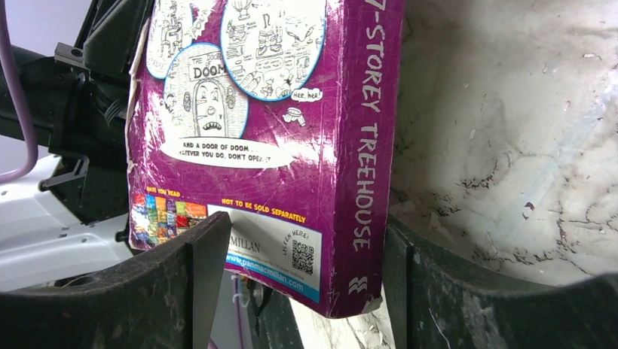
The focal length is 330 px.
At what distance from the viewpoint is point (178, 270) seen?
0.089m

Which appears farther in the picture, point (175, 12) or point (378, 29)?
point (175, 12)

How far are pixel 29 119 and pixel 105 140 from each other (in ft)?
0.171

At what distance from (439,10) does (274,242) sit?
14.4 centimetres

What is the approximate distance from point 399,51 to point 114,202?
30.4 cm

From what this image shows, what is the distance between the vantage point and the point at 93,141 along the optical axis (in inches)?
11.40

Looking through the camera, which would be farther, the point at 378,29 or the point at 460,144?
the point at 460,144

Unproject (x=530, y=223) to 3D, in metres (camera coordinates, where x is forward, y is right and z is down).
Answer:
(0.113, 0.079, 0.018)

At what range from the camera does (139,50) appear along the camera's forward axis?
172mm

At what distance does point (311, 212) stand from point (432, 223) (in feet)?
0.227

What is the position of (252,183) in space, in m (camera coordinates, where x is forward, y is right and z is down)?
(0.137, -0.023, 0.004)

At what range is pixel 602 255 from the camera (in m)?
0.093

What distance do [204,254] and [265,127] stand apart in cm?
5.3

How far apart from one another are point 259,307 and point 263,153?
0.292 m

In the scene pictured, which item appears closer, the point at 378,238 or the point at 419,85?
the point at 378,238

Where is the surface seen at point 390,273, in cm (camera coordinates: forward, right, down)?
(11.3, 2.9, 3.5)

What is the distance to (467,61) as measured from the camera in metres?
0.147

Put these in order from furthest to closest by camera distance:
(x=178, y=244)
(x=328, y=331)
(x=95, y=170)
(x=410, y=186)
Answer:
(x=95, y=170) → (x=328, y=331) → (x=410, y=186) → (x=178, y=244)

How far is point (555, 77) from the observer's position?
111mm

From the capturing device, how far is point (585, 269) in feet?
0.316

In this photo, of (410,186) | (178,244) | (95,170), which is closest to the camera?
(178,244)

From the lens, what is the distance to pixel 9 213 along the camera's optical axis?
0.998ft

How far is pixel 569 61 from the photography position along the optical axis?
0.107m
